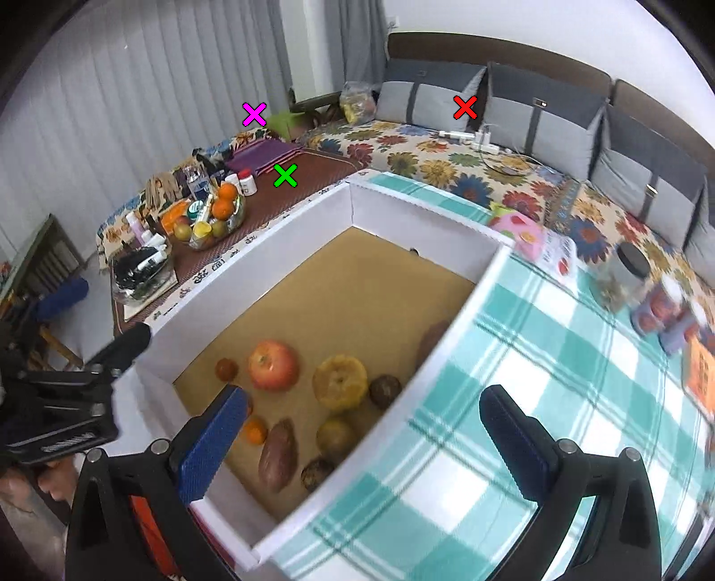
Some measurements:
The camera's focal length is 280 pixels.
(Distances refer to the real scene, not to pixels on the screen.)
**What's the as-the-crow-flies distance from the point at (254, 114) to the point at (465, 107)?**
~2337 mm

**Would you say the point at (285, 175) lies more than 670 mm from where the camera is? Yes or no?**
yes

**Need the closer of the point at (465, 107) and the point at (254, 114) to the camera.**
the point at (465, 107)

